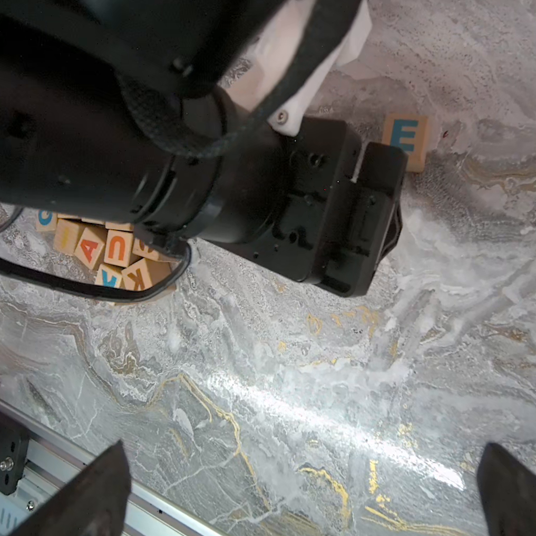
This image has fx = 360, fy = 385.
Horizontally speaking, is the blue-E block right of the tool tip?
yes

My hand camera: how far up or down to the blue-E block from my aim? Use a full sentence.
In the end effector frame, the vertical misalignment between the approach axis and the blue-E block is 2.0 inches up.

How far must I push the gripper forward so the fingertips line up with the blue-E block? Use a full sentence.
Looking down the gripper's axis, the fingertips are behind the blue-E block by 7.5 inches.

